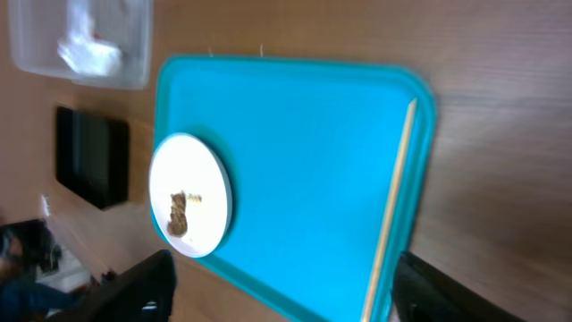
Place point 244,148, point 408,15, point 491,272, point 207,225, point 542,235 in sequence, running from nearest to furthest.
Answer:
1. point 542,235
2. point 491,272
3. point 408,15
4. point 244,148
5. point 207,225

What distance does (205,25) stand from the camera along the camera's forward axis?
1.419 feet

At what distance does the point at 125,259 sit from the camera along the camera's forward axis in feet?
2.034

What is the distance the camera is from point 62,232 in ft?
2.727

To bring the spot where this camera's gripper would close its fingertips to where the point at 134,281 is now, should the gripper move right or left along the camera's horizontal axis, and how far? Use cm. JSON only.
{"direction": "left", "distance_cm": 3.6}

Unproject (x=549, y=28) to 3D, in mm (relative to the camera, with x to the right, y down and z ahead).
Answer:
(199, -99, 216)

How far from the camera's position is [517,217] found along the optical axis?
0.764 ft

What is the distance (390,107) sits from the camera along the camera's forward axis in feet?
0.929

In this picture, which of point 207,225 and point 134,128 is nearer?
point 207,225

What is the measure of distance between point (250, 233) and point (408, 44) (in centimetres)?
29.8

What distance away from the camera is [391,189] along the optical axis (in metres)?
0.288

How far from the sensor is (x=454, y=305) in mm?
62

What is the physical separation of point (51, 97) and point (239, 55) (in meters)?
0.732

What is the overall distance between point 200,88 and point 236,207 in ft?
0.618

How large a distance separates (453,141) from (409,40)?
103 millimetres

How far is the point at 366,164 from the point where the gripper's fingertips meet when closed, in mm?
226

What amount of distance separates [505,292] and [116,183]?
2.003 ft

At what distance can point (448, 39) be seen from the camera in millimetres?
254

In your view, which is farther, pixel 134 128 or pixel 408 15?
pixel 134 128

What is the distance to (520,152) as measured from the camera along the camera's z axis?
22.9cm

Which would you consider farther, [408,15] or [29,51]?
[29,51]

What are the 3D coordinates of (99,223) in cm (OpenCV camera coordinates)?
(-43.6, 15.0, 68.3)

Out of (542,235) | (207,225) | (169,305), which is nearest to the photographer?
(169,305)

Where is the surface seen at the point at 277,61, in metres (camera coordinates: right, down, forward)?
(-0.007, -0.120, 0.353)

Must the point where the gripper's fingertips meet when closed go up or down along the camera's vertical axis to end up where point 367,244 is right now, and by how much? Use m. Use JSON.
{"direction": "down", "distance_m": 0.055}

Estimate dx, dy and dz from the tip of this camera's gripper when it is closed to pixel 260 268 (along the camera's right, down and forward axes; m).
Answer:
(-0.031, 0.115, 0.303)

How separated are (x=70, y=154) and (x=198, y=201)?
0.459 metres
